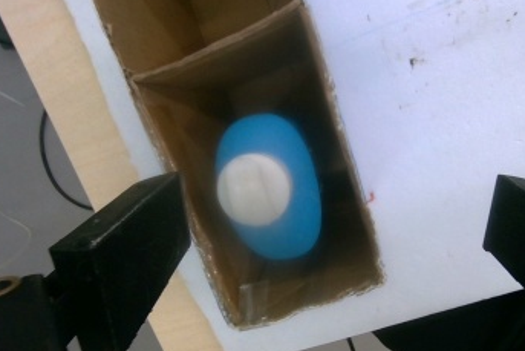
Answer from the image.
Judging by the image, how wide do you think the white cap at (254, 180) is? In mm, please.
about 32 mm
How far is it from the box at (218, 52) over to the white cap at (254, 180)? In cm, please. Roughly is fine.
about 8 cm
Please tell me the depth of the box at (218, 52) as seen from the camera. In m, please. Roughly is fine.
about 0.18 m
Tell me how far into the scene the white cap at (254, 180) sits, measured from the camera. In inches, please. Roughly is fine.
about 6 in
